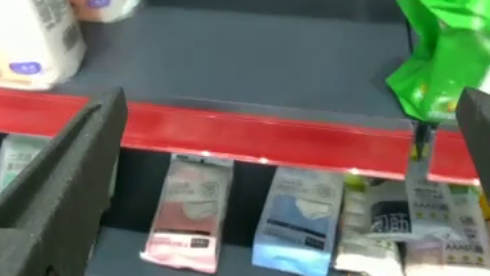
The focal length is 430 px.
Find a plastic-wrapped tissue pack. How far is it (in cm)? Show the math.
Position in the image: (185, 235)
Opposite edges: (158, 205), (223, 218)
Size in the image = √((223 - 158)² + (218 - 205)²) = 66 px
Real size ≈ 11.3 cm
Depth = focal length · real size / size in the image = 430 · 11.3 / 66 = 73.6 cm
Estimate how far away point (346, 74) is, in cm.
35.4
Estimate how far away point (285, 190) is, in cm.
71.2
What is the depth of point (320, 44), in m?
0.386
